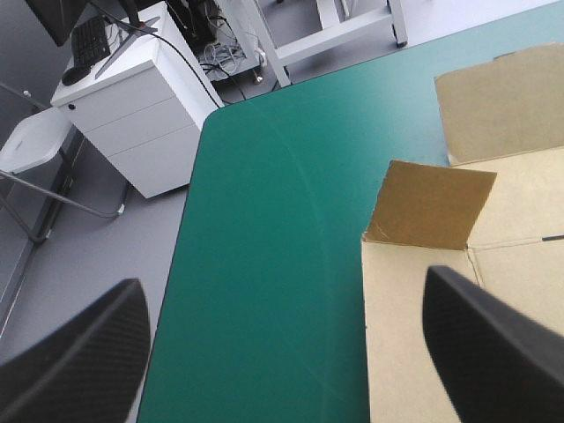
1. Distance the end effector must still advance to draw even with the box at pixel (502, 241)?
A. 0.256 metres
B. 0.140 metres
A
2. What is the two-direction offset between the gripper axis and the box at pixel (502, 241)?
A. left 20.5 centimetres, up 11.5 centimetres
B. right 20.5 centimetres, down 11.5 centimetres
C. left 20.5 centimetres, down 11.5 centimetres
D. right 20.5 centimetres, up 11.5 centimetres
B
